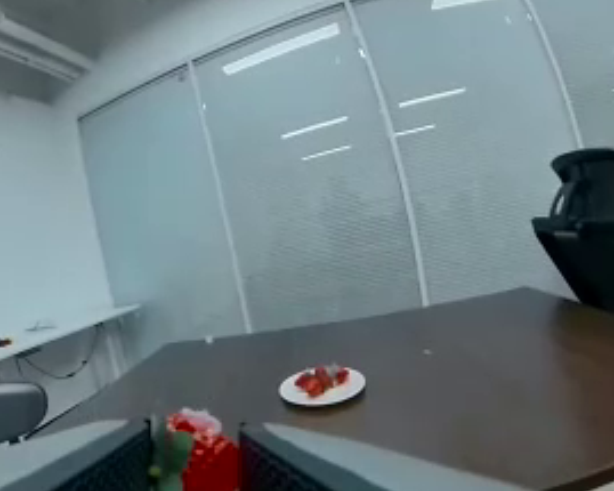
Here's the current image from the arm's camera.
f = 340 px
Prompt: Is it more than 0.9 ft from the camera to the red strawberry @ (322, 377)? True or false?
Response: True

Prompt: Given the spot at pixel (30, 316) and the spot at pixel (74, 76), return the one closer to the camera.
Response: The spot at pixel (30, 316)

Prompt: Estimate the camera's range to the spot at pixel (35, 208). Roughly is fine.
Response: 6 ft

Prompt: Would you say the spot at pixel (97, 238) is behind the spot at pixel (473, 37), depth-wise, from the camera's view? True or false?
Response: True

Prompt: I'd like the distance from the camera to the spot at pixel (10, 197). Roughly is fine.
Response: 6 ft

